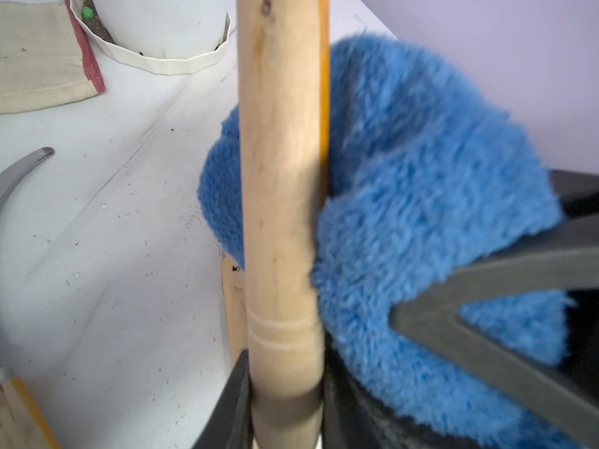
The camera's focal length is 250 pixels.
How far does the camera sit from the small sickle at pixel (279, 195)? Answer: About 5.5cm.
The bunched blue rag at pixel (422, 174) is less than 2cm from camera, true? Yes or no? Answer: No.
From where this photo was taken, how far away is pixel (186, 63)? Answer: About 27.0cm.
What's the depth to pixel (1, 72)? Answer: About 20.2cm.
What's the camera depth reading for pixel (569, 118)? Answer: About 40.6cm.
What is the true 3D distance from the small sickle at pixel (279, 195) to the bunched blue rag at pixel (422, 174)? Answer: About 2.9cm.
From where this photo was taken, how far away is pixel (200, 351)? Answer: About 18.4cm.
From where this photo was taken, how far away is pixel (34, 201)? Answer: About 18.7cm.
